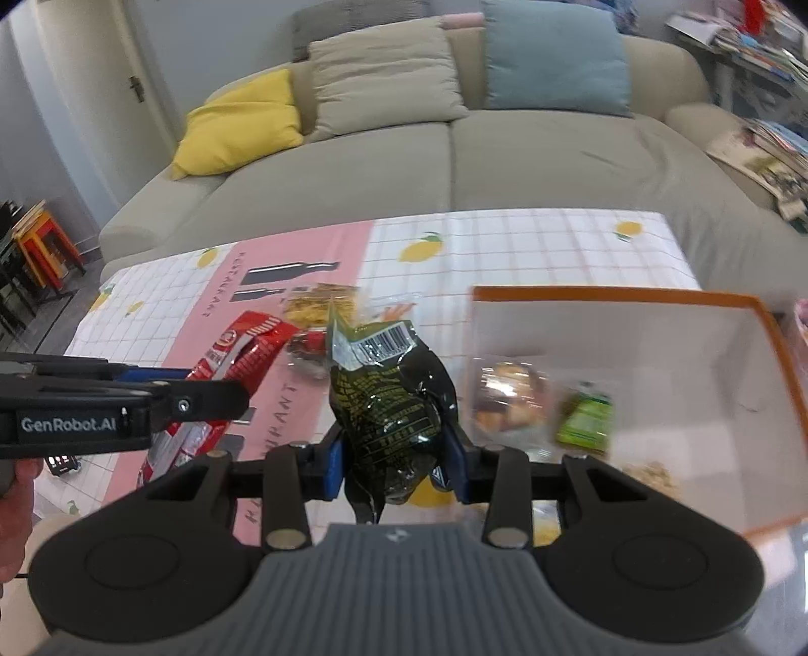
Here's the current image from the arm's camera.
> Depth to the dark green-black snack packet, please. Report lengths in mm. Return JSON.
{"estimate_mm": 124}
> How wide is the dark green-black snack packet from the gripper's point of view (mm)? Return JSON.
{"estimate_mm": 43}
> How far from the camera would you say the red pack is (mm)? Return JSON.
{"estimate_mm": 159}
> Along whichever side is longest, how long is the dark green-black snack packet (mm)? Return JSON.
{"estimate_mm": 67}
